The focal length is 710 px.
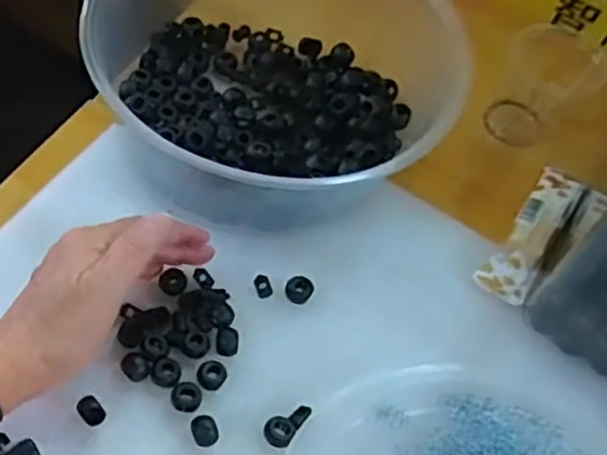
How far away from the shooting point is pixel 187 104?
0.534m

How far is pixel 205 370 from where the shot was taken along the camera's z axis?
1.405 feet

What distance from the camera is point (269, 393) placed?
43.8 centimetres

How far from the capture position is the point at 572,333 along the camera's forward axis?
0.498 meters

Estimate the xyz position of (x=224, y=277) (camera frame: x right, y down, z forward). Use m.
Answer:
(-0.053, 0.033, 0.471)

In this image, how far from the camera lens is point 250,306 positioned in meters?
0.466

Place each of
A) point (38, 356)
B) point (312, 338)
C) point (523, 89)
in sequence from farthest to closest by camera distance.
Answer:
point (523, 89)
point (312, 338)
point (38, 356)

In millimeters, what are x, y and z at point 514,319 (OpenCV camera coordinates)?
(132, 62, 506)

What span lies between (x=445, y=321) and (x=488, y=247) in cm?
6.9

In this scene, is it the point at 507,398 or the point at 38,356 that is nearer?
the point at 38,356

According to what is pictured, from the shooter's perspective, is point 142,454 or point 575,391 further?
point 575,391

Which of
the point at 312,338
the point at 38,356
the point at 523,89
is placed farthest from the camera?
the point at 523,89

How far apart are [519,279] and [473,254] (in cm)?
3.2

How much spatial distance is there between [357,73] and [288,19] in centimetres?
8.0

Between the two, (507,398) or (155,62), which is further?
(155,62)

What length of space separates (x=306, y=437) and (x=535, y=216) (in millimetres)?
239

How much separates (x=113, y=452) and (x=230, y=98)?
277 mm

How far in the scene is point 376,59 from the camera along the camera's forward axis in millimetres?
575

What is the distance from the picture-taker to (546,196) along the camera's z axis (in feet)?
1.861

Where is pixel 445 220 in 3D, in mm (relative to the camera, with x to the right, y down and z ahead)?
(92, -3, 531)

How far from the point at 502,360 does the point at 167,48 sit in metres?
0.325

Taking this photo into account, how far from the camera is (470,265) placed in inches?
20.34

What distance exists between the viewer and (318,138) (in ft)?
1.745
